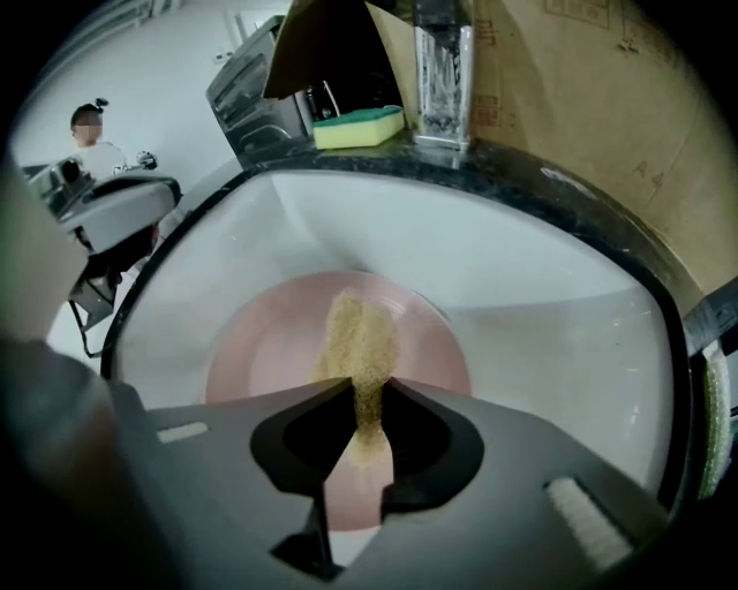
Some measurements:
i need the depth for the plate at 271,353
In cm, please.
17.6 cm.
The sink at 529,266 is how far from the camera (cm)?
10.2 cm.
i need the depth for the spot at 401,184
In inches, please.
4.7 in.
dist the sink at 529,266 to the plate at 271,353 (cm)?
25.8 cm.
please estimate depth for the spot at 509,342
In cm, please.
13.8 cm.
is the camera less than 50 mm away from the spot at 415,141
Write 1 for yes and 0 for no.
0
